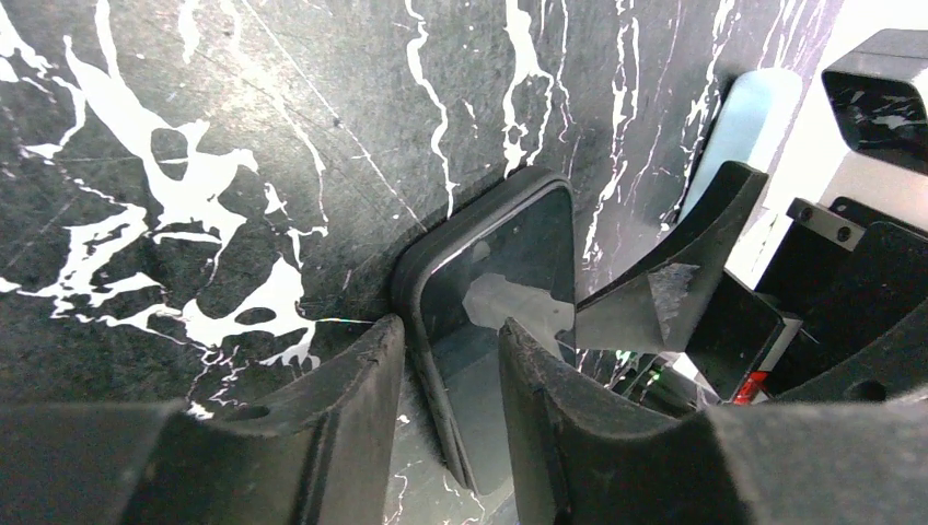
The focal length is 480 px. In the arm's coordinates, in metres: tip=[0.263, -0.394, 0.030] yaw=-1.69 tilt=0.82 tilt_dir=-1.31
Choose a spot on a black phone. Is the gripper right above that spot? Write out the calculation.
Black phone: pixel (485, 272)
Where the gripper would land: (443, 320)
Gap right in the image ~ 0.018 m
Gap up in the image ~ 0.009 m
Image right, in the arm's axes = (cos(yaw), sin(yaw)) = (cos(-1.69), sin(-1.69)) = (-0.119, -0.993)
Image up, in the arm's axes = (-sin(yaw), cos(yaw)) = (0.993, -0.119)
Move = gap right * image right + gap up * image up = 0.018 * (-0.119, -0.993) + 0.009 * (0.993, -0.119) = (0.007, -0.019) m
Goal = tip + move = (0.263, -0.394) + (0.007, -0.019) = (0.270, -0.413) m
Length of the move = sqrt(0.007**2 + (-0.019)**2) = 0.02025 m
Lined up (within 0.02 m)? 0.02025 >= 0.02, so no
